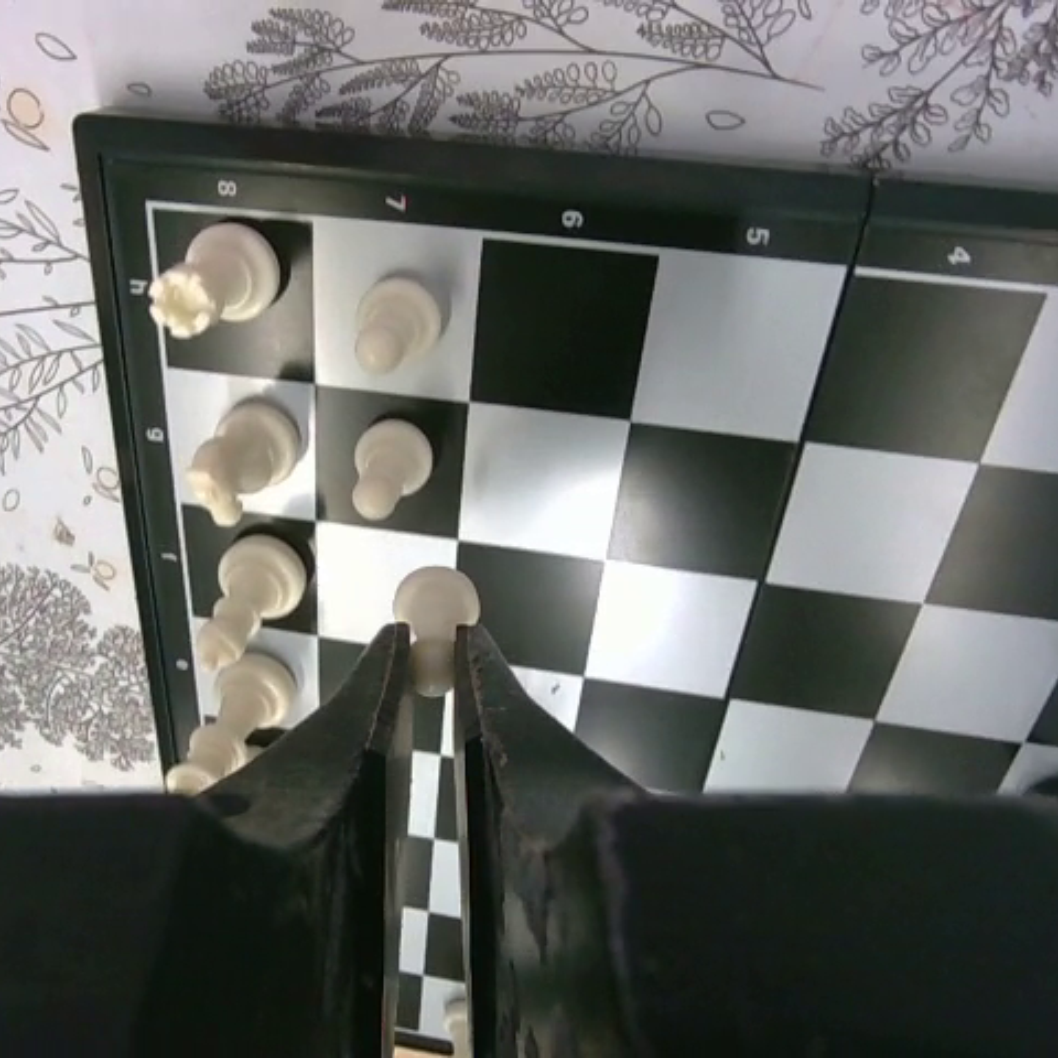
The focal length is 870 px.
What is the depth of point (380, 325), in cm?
14.8
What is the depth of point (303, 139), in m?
0.153
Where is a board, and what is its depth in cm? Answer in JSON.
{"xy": [779, 494], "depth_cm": 16.9}
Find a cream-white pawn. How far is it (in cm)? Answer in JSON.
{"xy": [393, 457], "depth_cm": 16.9}
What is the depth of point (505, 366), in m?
0.166
